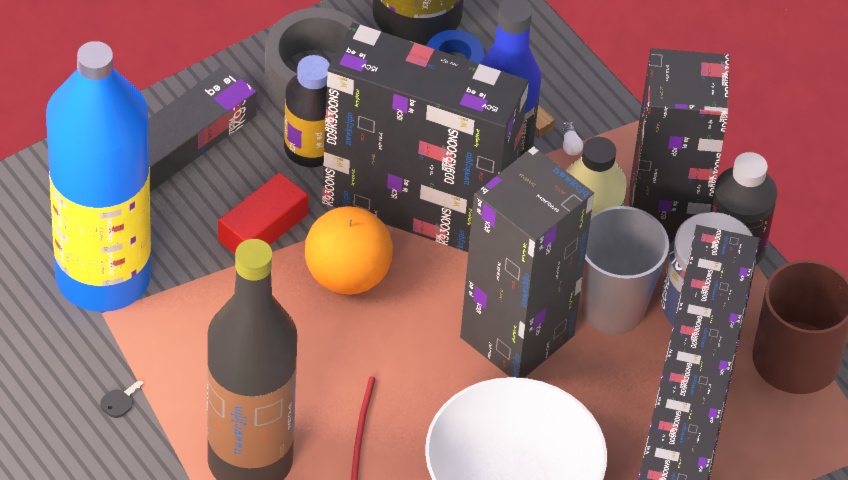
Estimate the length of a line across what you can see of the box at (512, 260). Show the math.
Real size ≈ 10.6 cm
Opposite edges: (468, 254), (583, 270)
Size in the image = √((583 − 468)² + (270 − 254)²) = 116 px
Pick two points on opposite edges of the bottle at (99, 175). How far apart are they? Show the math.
Real size ≈ 8.6 cm
Opposite edges: (50, 178), (148, 174)
Size in the image = √((148 − 50)² + (178 − 174)²) = 98 px
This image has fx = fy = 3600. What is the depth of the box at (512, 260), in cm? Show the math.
Distance = focal length × real size / size in the image = 3600 × 10.6 / 116 = 329.0 cm
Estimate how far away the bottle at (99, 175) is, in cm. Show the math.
Distance = focal length × real size / size in the image = 3600 × 8.6 / 98 = 315.9 cm
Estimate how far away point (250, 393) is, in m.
3.041
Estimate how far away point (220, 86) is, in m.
3.393
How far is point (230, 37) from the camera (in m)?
4.417
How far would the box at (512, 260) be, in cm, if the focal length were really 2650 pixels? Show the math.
Distance = focal length × real size / size in the image = 2650 × 10.6 / 116 = 242.2 cm
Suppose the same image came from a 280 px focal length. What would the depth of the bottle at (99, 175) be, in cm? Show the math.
Distance = focal length × real size / size in the image = 280 × 8.6 / 98 = 24.6 cm
